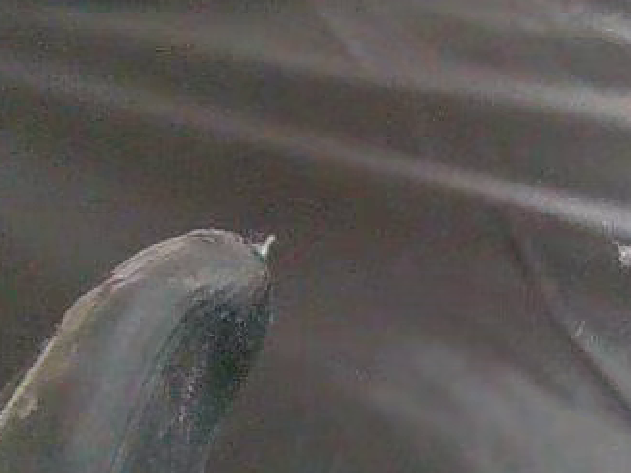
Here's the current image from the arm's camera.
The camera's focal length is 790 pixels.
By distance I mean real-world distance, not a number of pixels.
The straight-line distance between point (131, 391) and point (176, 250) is 2.4 centimeters.
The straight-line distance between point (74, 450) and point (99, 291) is 2.1 centimeters.
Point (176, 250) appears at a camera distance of 8.6 centimeters.
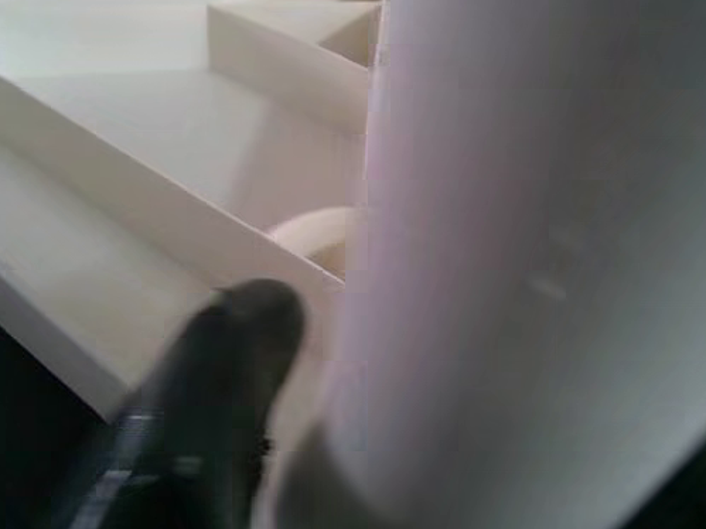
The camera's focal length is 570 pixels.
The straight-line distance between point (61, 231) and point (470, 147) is 14.4 centimeters.
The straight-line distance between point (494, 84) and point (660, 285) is 2.8 centimeters.
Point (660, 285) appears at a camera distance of 6.0 centimeters.
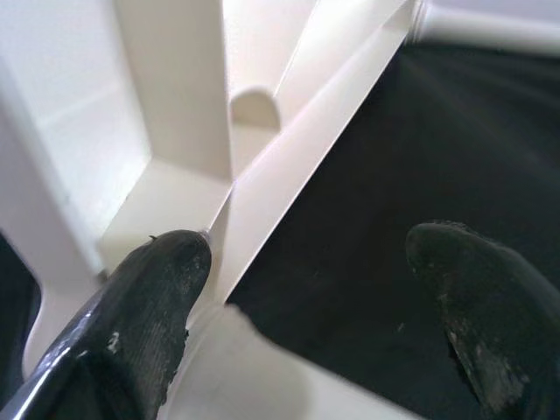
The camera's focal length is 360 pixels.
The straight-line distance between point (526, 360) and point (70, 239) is 10.6 centimeters.
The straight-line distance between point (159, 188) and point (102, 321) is 6.5 centimeters.
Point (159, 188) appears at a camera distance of 11.7 centimeters.
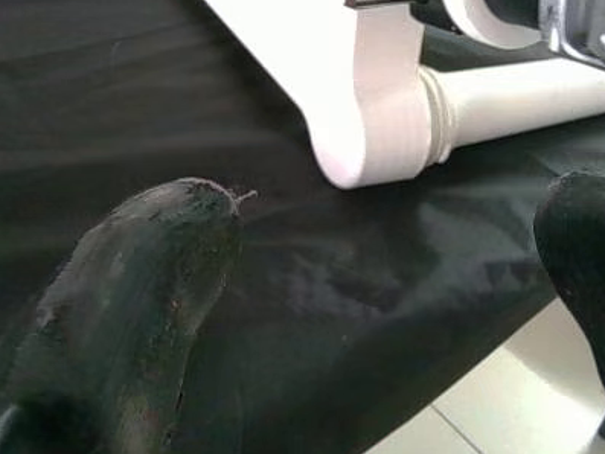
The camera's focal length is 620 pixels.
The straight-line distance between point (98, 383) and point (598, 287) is 6.3 centimeters.
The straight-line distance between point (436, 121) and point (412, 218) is 5.2 centimeters.
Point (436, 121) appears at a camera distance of 31.1 centimeters.
